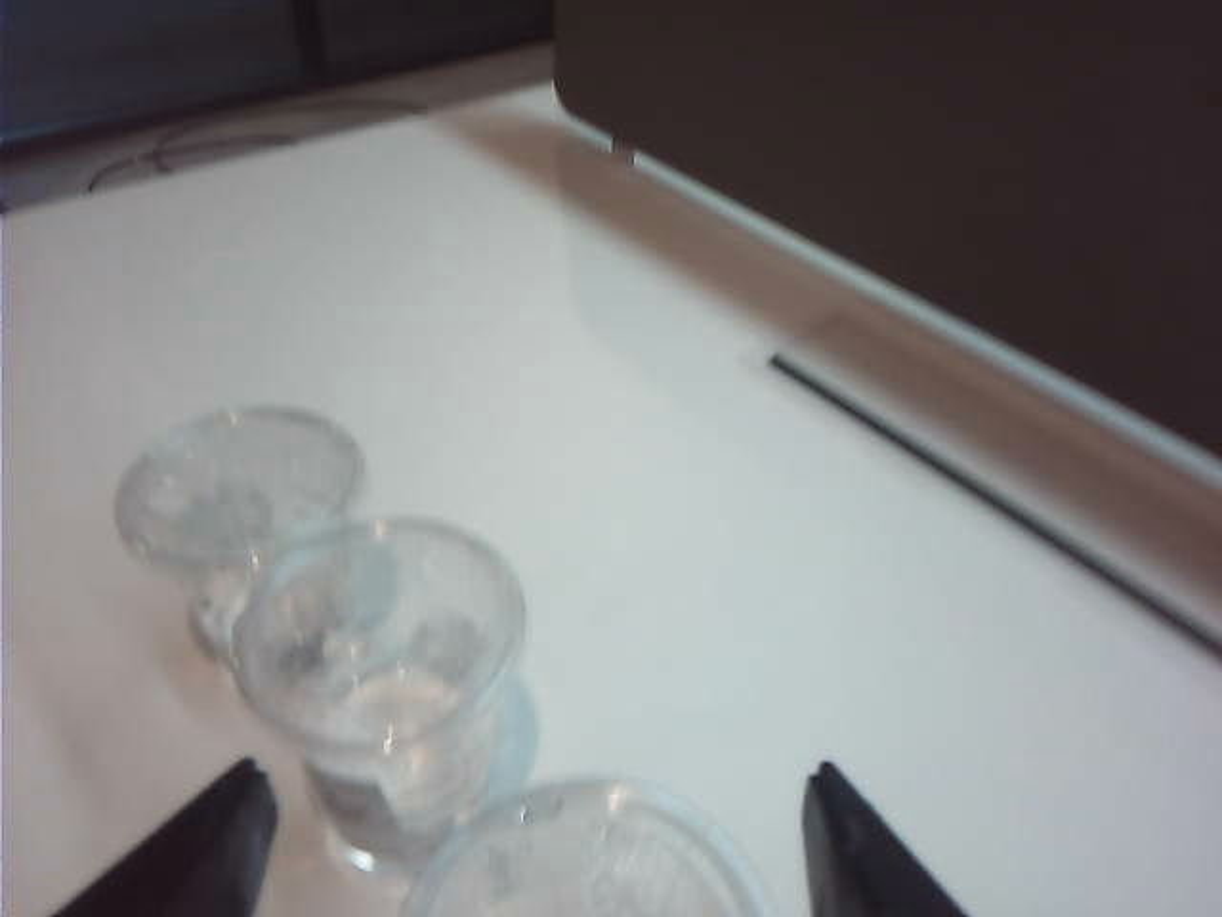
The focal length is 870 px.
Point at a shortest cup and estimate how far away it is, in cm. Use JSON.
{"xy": [379, 631], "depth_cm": 28.4}
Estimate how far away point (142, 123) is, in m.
2.173
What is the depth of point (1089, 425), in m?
0.589
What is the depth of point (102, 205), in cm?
73.1
